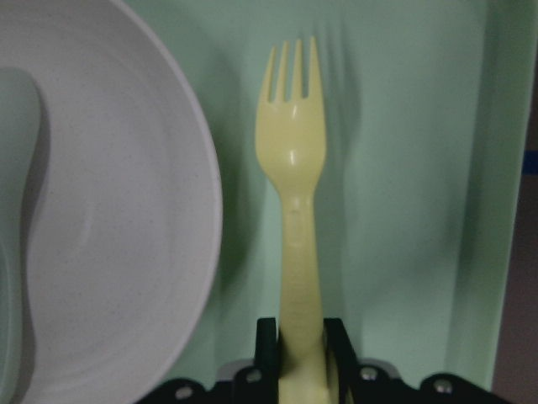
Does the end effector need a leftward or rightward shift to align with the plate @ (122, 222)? Left, no doubt.
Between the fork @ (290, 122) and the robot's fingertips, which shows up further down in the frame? The robot's fingertips are further down in the frame.
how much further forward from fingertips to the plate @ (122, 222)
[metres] 0.021 m or so.
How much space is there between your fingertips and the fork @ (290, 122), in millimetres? 90 mm.
